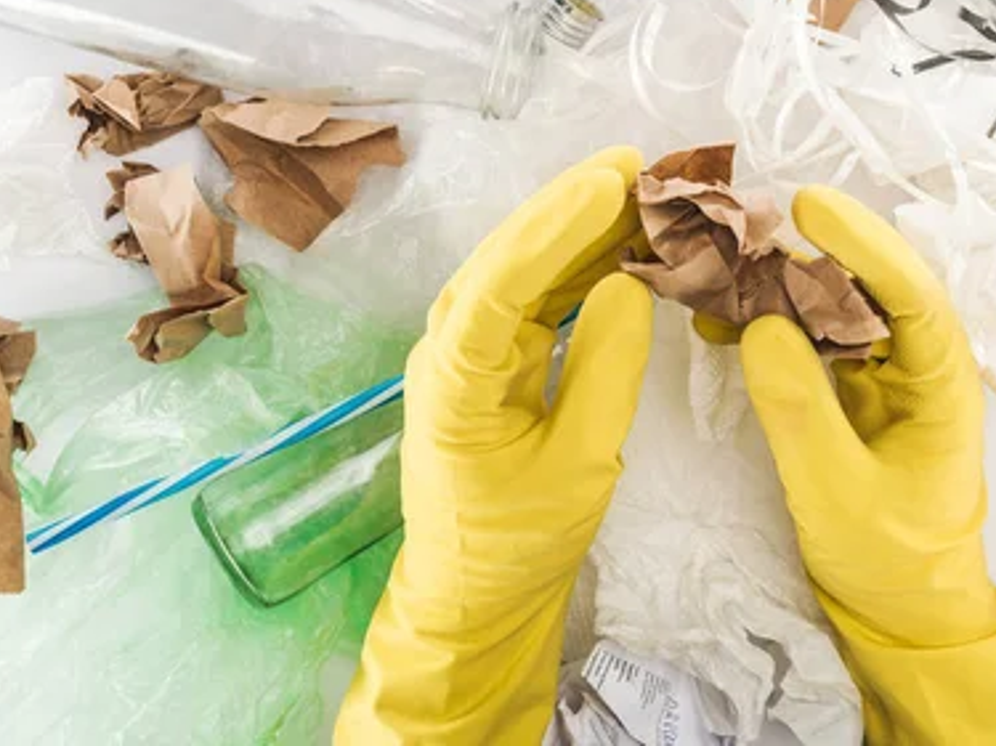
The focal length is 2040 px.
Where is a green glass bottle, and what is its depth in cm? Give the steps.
Location: (306, 505)
Edges: (221, 561), (399, 444)
Size in the image = sqrt((399 - 221)^2 + (561 - 444)^2) = 213 px
True size: about 8.4 cm
Distance from the camera = focal length * true size / size in the image = 2040 * 8.4 / 213 = 80.5 cm
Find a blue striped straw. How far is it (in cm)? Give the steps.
Location: (211, 468)
Edges: (27, 545), (399, 388)
Size in the image = sqrt((399 - 27)^2 + (545 - 388)^2) = 404 px
True size: about 15.6 cm
Distance from the camera = focal length * true size / size in the image = 2040 * 15.6 / 404 = 78.8 cm
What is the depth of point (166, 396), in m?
0.82
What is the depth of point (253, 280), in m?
0.84
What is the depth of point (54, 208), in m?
0.84
